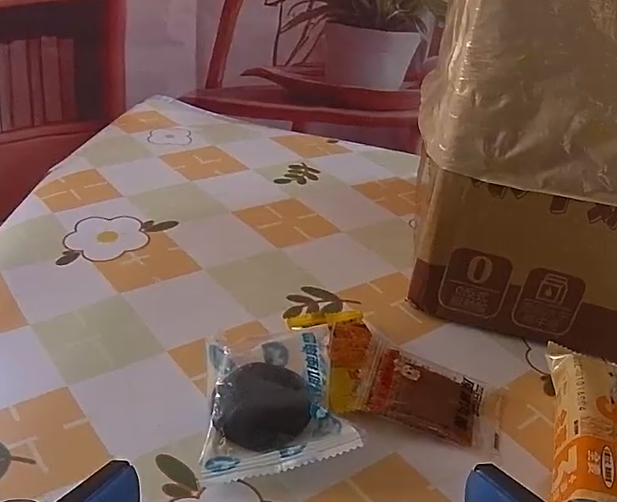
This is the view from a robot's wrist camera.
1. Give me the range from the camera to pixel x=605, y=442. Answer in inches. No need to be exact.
roughly 10in
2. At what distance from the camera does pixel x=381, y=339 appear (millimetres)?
roughly 346mm
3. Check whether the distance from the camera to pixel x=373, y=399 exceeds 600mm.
nope
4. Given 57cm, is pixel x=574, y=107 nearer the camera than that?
yep
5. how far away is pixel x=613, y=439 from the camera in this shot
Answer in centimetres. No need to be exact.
roughly 26cm
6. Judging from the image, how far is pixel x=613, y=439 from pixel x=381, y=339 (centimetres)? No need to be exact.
roughly 14cm
